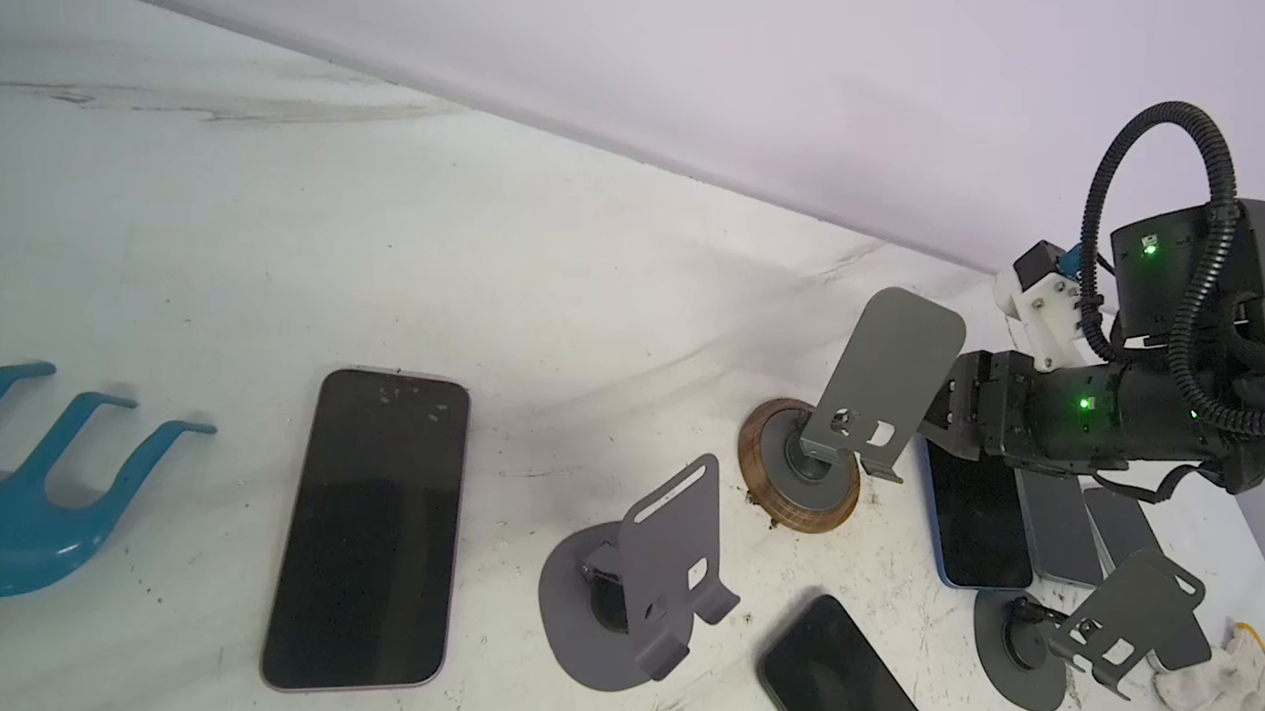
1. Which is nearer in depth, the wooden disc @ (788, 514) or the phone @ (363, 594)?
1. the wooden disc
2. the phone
2.
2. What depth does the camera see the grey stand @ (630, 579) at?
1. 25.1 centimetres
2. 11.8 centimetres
1.
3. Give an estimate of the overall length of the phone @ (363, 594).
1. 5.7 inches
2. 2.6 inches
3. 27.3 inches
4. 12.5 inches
1.
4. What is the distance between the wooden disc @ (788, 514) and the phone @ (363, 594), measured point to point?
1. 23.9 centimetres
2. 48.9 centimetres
1.
